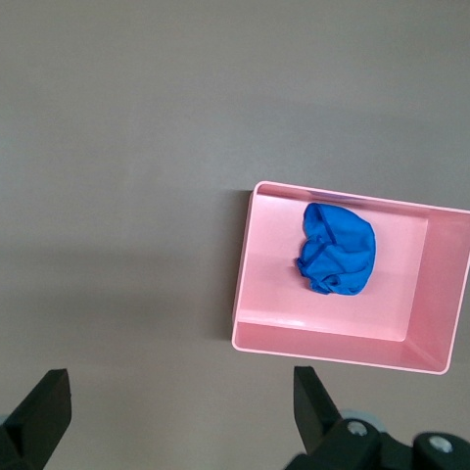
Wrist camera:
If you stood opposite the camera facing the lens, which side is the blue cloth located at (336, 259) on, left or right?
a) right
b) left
b

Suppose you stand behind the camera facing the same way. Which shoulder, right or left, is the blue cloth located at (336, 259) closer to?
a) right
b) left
a

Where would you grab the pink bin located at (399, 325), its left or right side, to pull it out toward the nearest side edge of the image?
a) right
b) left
a

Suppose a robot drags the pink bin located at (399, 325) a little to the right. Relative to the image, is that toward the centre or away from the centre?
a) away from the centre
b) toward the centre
a

